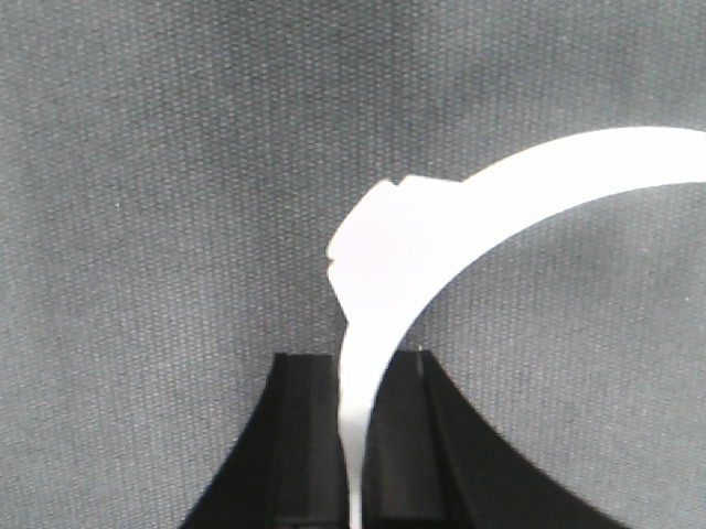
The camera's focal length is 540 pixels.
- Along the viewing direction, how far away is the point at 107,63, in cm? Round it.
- Close to 16 cm.
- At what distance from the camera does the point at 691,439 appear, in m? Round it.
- That's 0.17 m.
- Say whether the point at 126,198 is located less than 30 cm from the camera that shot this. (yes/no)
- yes
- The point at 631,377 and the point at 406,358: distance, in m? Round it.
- Best guess: 0.10 m.
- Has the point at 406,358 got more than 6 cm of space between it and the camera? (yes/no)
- yes
